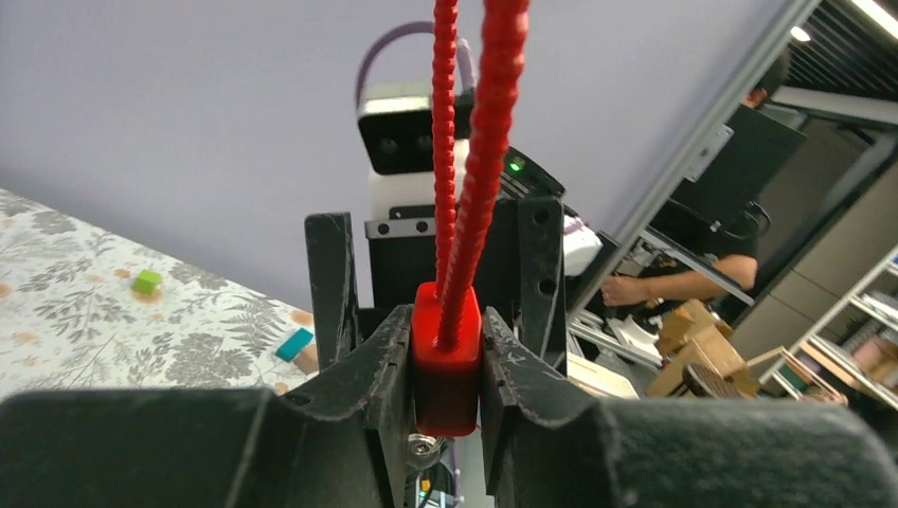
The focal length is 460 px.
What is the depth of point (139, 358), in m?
0.58
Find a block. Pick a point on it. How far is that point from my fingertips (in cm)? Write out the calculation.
Where the fingertips would meet: at (444, 316), depth: about 14.9 cm
Block: at (288, 349), depth: about 71.2 cm
Ahead = object depth - fingertip depth = 71.2 - 14.9 = 56.3 cm
Right of the fingertips: about -25.3 cm
Down from the fingertips: about 12.4 cm
Total distance = sqrt(ahead^2 + right^2 + down^2) = sqrt(56.3^2 + (-25.3)^2 + 12.4^2) = 63.0 cm
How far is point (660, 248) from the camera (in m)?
0.99
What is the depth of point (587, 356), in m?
1.40
